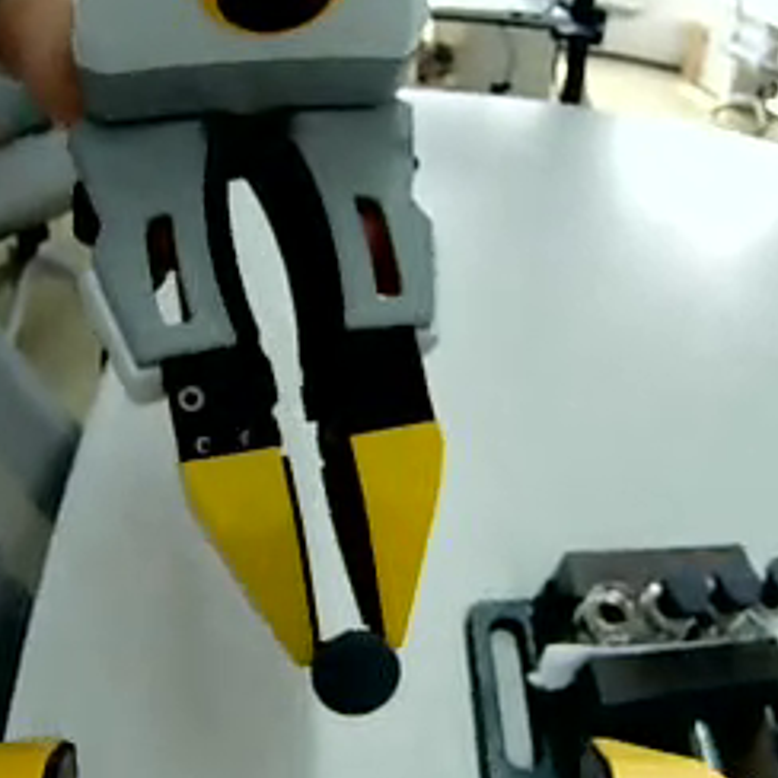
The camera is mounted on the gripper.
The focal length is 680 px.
Operator: Is it the object at pixel x=658, y=690 or the object at pixel x=355, y=667 that's farther from the camera?
Robot: The object at pixel x=658, y=690
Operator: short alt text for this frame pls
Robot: Gripper holding a round black object
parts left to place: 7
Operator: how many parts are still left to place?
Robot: There are 7 parts left to place.
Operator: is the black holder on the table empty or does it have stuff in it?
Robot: It has stuff in it, including some shiny metal parts.
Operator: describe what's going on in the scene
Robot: A grey and black gripper with yellow fingertips is over a white table, with a round black piece at its tips. A black holder with metal and dark parts sits at the lower right. Part of a room with a pale floor shows in the background.
Operator: Is the width of the object at pixel x=355, y=667 above 0.04 m?
Robot: No
